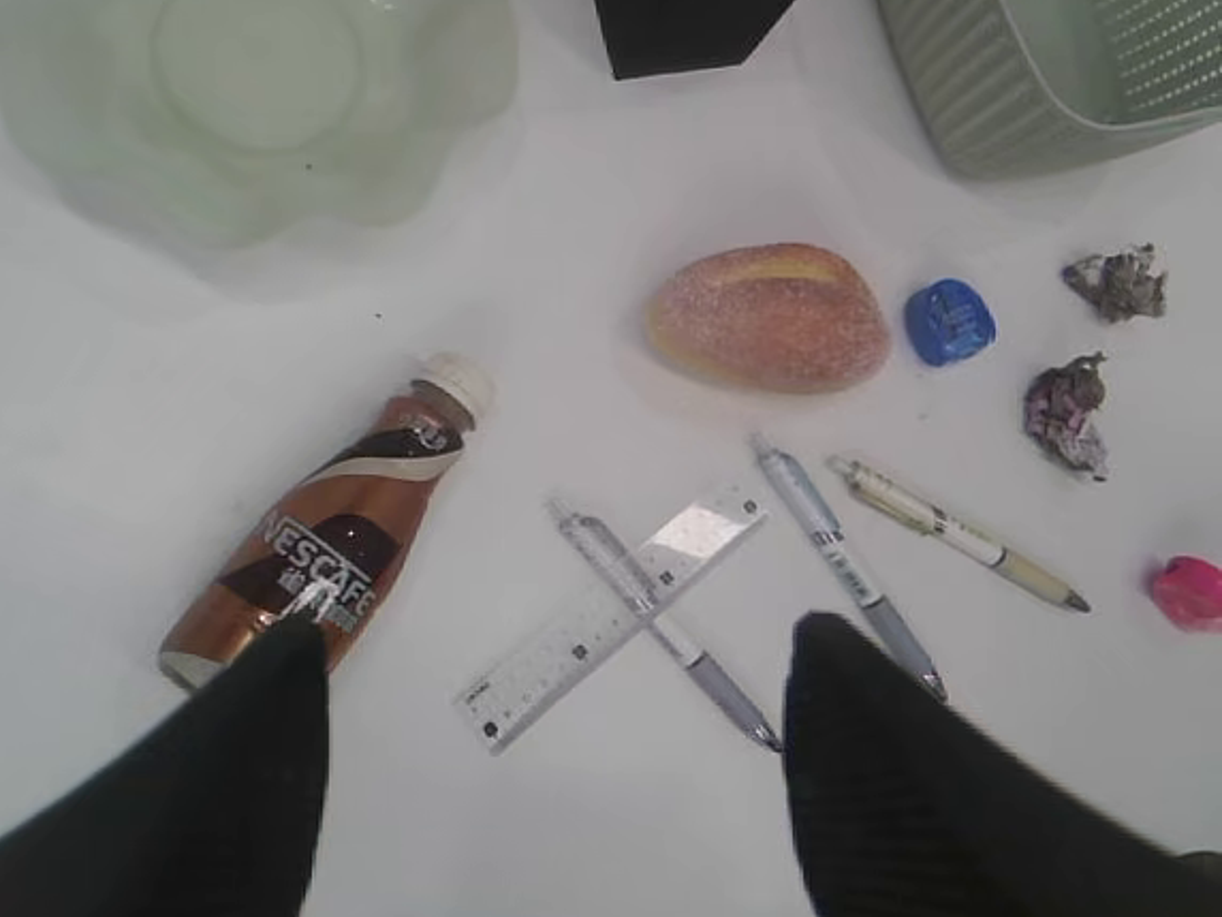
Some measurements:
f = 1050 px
Do you know how wide the golden-brown oval bread is?
6.2 cm

How much does the golden-brown oval bread measure along its longest side?
10.1 cm

Figure out whether the bottle @ (327,554) or the ruler is nearer the camera.
the bottle

